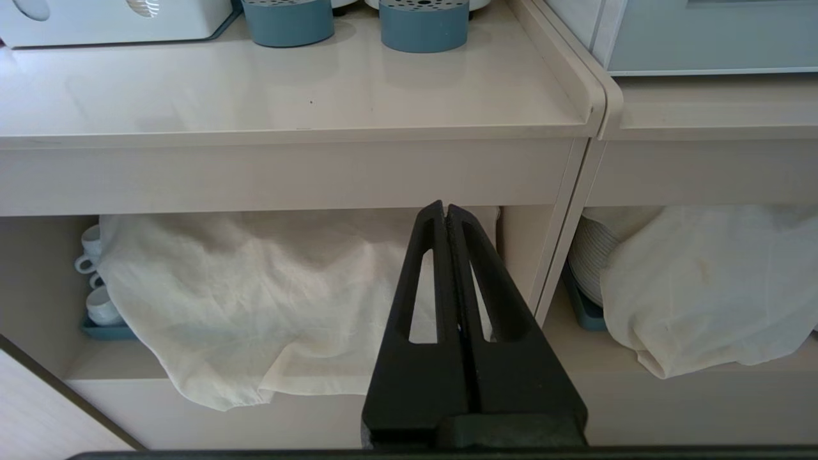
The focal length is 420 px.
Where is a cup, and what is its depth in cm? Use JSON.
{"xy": [103, 314], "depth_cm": 77.3}
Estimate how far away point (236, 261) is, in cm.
70.3
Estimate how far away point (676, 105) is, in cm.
42.5
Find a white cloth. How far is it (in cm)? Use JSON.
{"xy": [251, 291], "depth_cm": 71.6}
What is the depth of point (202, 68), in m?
0.518
